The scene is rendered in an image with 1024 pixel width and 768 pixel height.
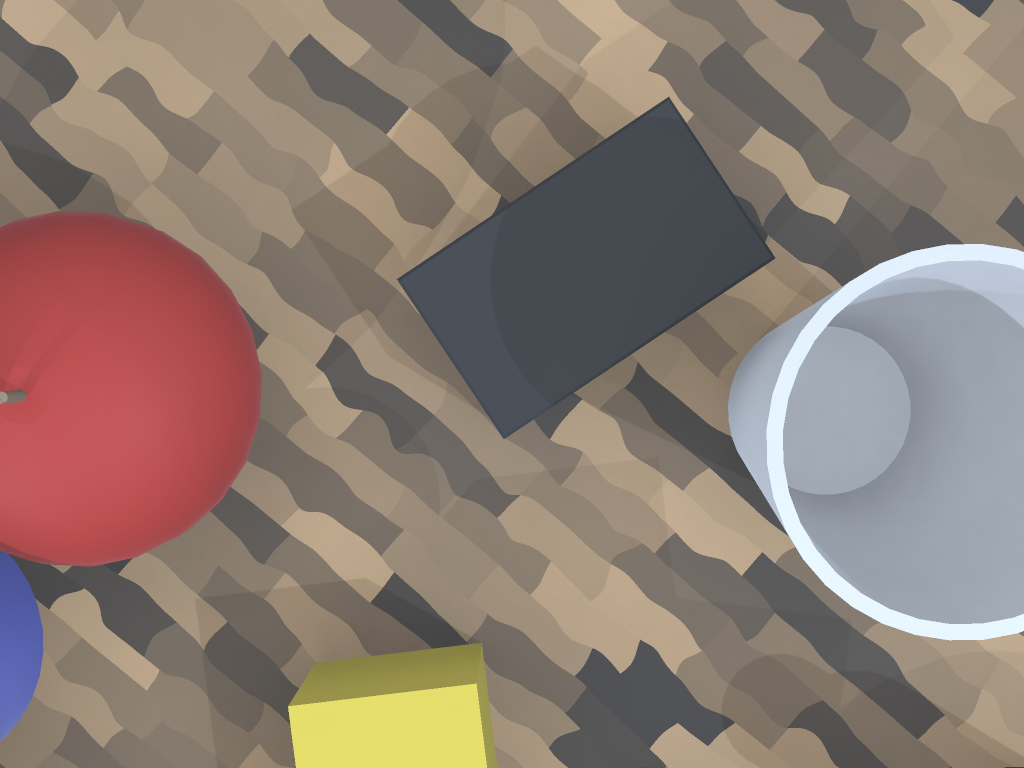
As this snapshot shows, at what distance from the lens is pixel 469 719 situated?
12.29 inches

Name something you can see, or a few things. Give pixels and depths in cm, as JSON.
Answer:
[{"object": "cup", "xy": [901, 439], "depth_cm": 34.7}]

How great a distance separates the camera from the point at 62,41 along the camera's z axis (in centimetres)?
34.9

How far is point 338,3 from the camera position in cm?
34.8

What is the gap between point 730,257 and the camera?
0.307m

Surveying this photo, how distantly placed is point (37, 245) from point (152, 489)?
0.059 metres

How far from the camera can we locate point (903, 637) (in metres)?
0.353

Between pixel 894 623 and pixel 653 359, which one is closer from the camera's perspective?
pixel 894 623

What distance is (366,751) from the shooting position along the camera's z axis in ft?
1.026

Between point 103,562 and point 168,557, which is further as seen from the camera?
point 168,557

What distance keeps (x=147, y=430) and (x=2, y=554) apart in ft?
0.319

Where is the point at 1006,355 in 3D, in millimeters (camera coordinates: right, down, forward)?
(107, -6, 283)

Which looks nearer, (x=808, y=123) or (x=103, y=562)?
(x=103, y=562)

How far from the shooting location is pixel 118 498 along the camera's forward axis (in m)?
0.284

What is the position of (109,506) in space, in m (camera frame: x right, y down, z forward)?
(-0.088, 0.027, 0.285)

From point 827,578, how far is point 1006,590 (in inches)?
1.56

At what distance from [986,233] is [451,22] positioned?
154mm

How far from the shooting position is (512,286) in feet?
1.008
